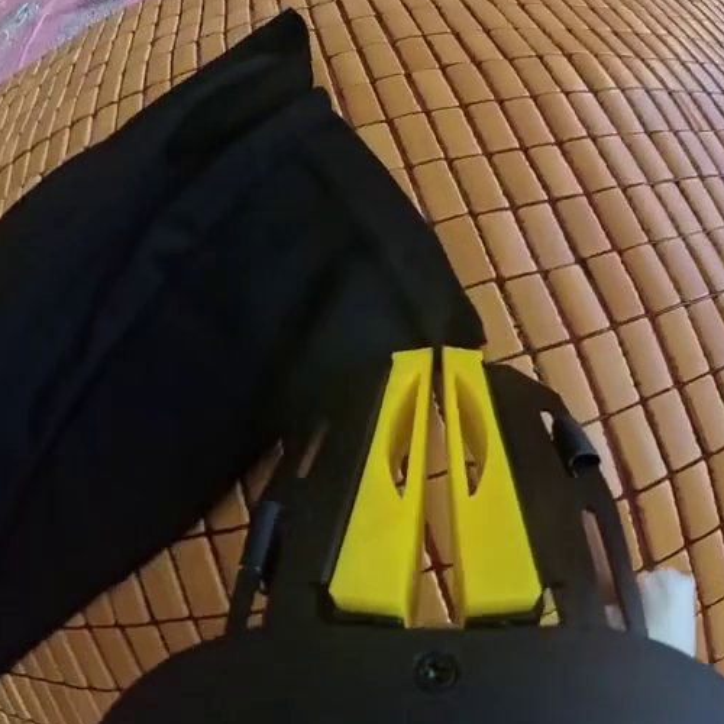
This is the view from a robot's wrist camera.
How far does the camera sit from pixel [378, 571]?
2.5 inches
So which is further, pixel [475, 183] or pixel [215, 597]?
Pixel [475, 183]
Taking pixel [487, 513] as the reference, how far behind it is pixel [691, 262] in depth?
4.1 inches
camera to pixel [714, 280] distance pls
6.7 inches
